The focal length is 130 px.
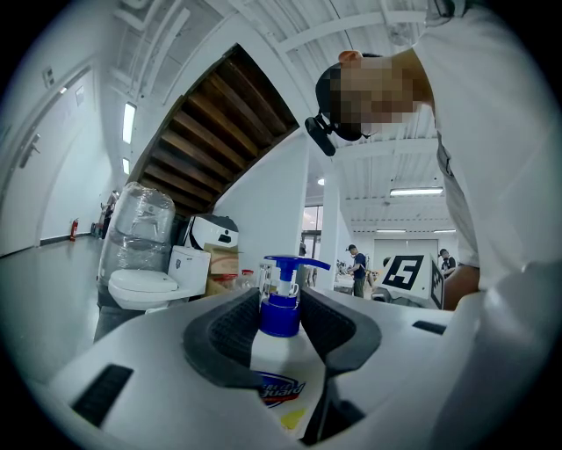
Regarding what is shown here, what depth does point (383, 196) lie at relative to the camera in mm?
2796

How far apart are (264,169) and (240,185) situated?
51.1cm

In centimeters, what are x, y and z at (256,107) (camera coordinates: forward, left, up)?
(128.8, 29.3, 141.4)

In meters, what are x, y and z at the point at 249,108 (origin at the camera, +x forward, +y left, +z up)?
(1.279, 0.377, 1.399)

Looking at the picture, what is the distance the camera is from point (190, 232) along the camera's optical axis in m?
1.240

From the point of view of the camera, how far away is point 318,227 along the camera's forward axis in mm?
4703

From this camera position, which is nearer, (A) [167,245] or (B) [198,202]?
(A) [167,245]

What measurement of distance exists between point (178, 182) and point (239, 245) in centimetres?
132.7

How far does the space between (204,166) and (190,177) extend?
24.3cm

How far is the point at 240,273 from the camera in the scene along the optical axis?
122.4 cm

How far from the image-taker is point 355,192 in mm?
3021

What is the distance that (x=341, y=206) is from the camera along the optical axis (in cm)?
350.3

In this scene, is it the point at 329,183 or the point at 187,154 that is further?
the point at 329,183

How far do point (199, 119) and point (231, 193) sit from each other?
1214 mm

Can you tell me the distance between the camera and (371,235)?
4.291 m

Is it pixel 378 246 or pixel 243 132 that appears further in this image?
pixel 378 246

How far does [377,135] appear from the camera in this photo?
1.491 meters
